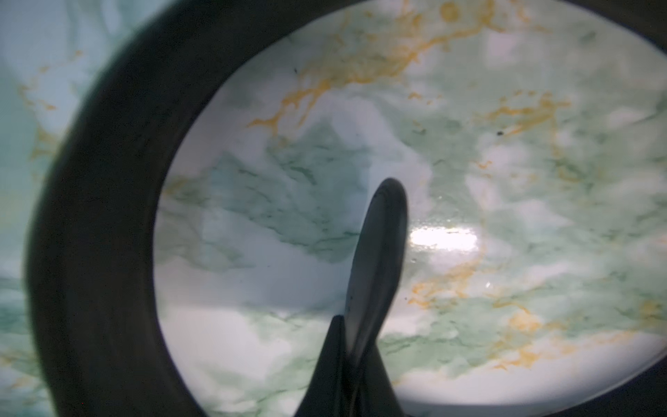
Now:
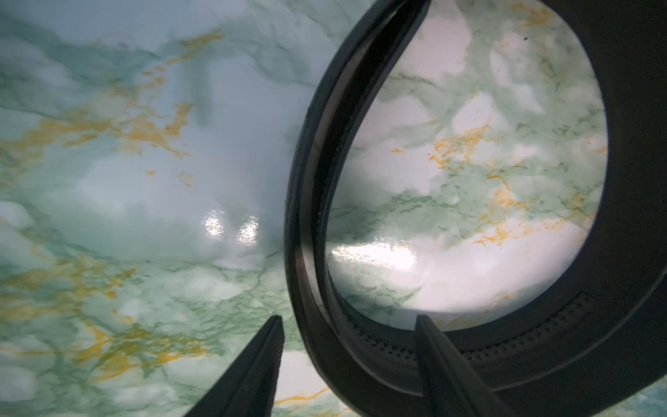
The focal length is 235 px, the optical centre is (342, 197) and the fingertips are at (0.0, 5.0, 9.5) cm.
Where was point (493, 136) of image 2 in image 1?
[493, 265]
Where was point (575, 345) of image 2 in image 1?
out of view
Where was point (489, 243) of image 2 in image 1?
[512, 366]
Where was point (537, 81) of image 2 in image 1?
[551, 190]
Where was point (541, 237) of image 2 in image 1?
[592, 353]
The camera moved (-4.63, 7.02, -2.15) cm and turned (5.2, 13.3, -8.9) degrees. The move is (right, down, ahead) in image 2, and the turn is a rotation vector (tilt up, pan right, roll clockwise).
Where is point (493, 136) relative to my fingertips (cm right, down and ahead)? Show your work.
Same point in image 1: (493, 265)
Lens distortion: small
With the camera's turn undone = (493, 265) rotated by (-5.2, -13.3, 8.9) degrees = (416, 297)
Parallax in y = 297 − 136 = 161 px
Pixels from centre = 297 − 197 = 100 px
Depth = (focal length × move down − pixels from centre × move ahead) ÷ parallax = (235 × 7.02 − 100 × (-2.15)) ÷ 161 = (1649.7 − (-215)) ÷ 161 = 1864.7 ÷ 161 = 11.6 cm
Right of the camera ≈ 7.4 cm
Down from the camera ≈ -2.8 cm
From the fingertips = (right, down, depth) − fingertips = (7.4, -2.8, 11.6) − (0.0, 5.0, 9.5) = (7.4, -7.8, 2.1) cm
Between the fingers? no
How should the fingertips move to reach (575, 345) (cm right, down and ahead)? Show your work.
Same point in image 1: out of view, so can't triangulate
Estimated depth ≈ 14.4 cm
Right of the camera ≈ 14.3 cm
Down from the camera ≈ 8.6 cm
From the fingertips = (right, down, depth) − fingertips = (14.3, 8.6, 14.4) − (0.0, 5.0, 9.5) = (14.3, 3.6, 4.9) cm
Between the fingers? no
